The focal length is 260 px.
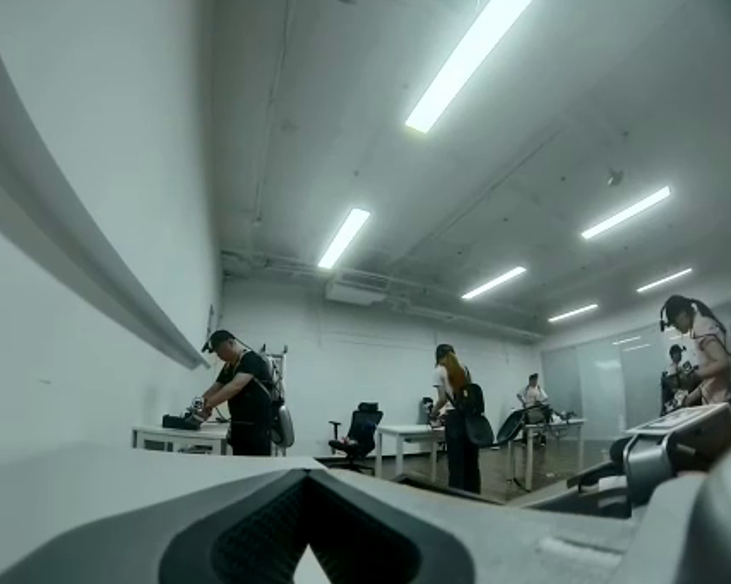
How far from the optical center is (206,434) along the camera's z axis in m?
1.20

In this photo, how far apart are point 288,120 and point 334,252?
1.55m

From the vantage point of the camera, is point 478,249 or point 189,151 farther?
point 478,249

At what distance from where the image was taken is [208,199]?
6.988 ft

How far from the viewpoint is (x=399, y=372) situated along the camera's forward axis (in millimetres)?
4593

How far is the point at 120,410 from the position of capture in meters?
0.84

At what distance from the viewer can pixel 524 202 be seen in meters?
3.39

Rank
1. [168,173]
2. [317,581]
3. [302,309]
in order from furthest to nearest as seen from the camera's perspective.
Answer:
[302,309]
[168,173]
[317,581]

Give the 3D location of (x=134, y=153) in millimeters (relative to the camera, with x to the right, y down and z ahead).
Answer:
(-806, -571, 692)

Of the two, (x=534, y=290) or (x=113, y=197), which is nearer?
(x=113, y=197)

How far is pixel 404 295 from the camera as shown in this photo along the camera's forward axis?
4.82 meters

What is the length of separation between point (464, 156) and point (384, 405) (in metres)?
3.71

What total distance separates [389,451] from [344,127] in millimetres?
4439

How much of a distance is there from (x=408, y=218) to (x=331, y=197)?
104.4 centimetres

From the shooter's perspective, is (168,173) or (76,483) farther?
(168,173)

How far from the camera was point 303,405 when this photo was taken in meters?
3.58

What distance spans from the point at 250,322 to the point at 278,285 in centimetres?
82.6

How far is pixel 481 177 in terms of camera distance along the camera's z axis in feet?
9.33

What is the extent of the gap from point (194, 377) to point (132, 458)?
8.536 feet

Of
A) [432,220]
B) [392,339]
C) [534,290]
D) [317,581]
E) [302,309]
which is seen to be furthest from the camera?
[534,290]

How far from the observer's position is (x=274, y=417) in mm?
1742

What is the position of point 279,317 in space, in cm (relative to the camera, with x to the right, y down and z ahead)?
(-136.2, 39.3, 398.8)

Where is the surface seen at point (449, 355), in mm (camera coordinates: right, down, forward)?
(759, 541, 2286)
